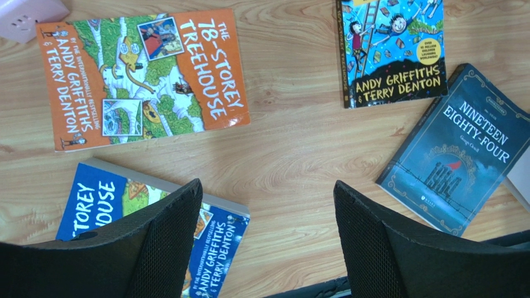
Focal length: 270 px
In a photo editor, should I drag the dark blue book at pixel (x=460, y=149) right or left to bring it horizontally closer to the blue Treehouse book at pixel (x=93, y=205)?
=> Left
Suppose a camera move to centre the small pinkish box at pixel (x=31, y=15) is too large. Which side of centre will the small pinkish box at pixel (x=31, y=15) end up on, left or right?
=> Right
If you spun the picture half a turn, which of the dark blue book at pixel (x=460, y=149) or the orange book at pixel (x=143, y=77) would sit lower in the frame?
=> The orange book
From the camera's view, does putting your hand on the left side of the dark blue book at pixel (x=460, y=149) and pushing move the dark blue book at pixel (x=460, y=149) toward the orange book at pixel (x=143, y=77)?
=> No
